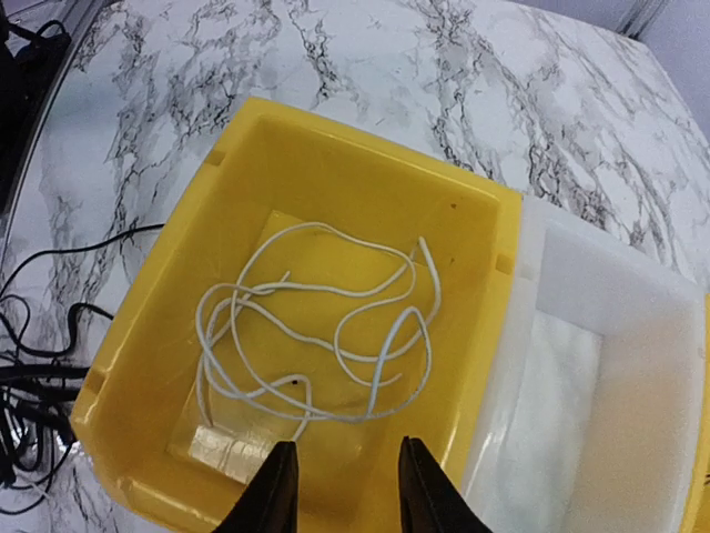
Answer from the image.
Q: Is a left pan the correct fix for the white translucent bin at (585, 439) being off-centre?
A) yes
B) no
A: B) no
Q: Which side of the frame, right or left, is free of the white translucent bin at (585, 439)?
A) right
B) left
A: B) left
